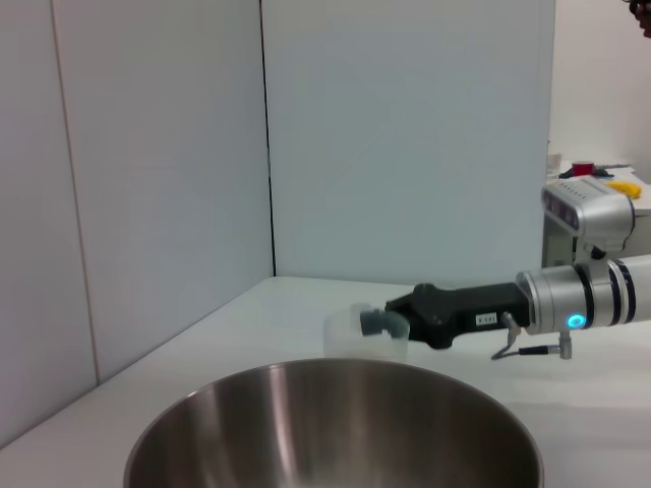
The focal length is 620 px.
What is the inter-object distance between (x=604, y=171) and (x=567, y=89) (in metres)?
0.36

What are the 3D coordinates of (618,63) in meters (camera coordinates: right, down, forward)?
(1.079, -0.659, 2.250)

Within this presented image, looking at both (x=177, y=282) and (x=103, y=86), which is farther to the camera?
(x=177, y=282)

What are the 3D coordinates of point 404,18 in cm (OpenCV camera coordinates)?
(11.4, -30.4, 83.0)

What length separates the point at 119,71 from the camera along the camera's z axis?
2.018 ft

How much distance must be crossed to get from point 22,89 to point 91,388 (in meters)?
0.29

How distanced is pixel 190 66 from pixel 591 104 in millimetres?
1987

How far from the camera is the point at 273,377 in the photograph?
41.6 centimetres

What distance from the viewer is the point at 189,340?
0.73 m

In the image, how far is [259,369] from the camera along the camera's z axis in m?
0.41

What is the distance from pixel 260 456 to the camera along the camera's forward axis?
0.40 meters

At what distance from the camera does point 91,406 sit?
58.2 cm

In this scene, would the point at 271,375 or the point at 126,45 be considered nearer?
the point at 271,375

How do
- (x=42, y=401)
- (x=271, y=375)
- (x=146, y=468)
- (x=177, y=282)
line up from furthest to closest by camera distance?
(x=177, y=282), (x=42, y=401), (x=271, y=375), (x=146, y=468)

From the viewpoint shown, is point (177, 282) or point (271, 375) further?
point (177, 282)

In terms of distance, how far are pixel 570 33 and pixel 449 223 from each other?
175.3 cm

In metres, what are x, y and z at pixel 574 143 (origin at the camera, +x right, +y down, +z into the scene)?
(0.969, -0.390, 2.369)

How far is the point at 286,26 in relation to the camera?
2.902ft

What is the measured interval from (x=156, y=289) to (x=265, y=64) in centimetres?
39.1

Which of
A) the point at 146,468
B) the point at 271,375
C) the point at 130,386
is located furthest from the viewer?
the point at 130,386

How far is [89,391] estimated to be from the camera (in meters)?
0.61

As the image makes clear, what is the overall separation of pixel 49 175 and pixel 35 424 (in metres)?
0.22

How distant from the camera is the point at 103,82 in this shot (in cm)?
59.5
